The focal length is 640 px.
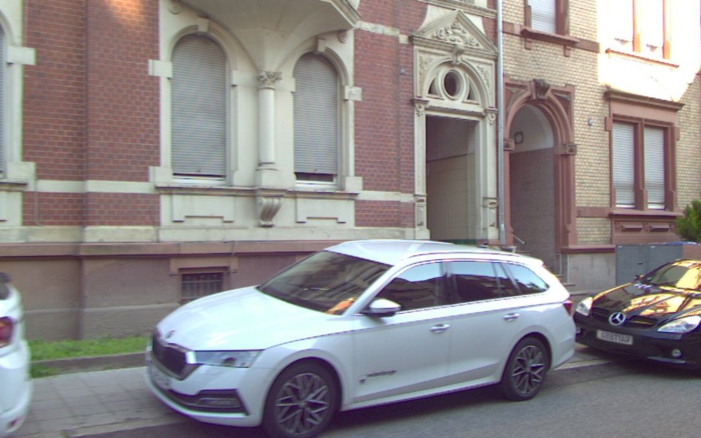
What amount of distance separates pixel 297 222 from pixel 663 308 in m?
5.44

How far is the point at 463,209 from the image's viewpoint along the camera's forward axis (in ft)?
45.8

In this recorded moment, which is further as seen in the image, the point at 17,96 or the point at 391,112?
the point at 391,112

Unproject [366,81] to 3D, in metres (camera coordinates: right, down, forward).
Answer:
(0.27, -2.38, 11.55)

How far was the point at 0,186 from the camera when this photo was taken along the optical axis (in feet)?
27.3

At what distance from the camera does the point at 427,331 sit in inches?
227

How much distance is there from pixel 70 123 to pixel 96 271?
2064 millimetres

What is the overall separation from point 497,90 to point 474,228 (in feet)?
9.26

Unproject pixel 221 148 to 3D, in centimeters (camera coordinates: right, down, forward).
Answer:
(-208, -109, 1010)

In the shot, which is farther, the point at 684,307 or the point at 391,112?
the point at 391,112

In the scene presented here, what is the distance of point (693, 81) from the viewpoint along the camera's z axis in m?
18.1

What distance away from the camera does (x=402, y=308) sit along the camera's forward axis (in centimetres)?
566

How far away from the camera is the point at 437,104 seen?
12.9 metres

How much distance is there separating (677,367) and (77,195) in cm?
822

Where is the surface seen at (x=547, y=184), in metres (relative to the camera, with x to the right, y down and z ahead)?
(4.57, -0.77, 15.28)

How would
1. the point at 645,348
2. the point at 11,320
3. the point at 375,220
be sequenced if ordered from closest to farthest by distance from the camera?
1. the point at 11,320
2. the point at 645,348
3. the point at 375,220

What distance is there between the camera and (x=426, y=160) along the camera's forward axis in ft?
49.6

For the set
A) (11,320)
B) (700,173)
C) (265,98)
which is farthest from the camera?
(700,173)

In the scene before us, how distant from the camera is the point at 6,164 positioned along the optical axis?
8.38 metres

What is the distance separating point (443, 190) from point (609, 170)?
4.56 metres

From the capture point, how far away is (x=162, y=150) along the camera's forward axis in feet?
30.8

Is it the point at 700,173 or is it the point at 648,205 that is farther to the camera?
the point at 700,173

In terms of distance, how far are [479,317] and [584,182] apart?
10.2 metres
